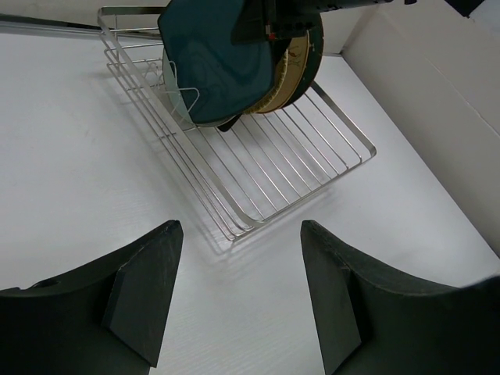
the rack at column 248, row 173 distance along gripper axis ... 27.4 centimetres
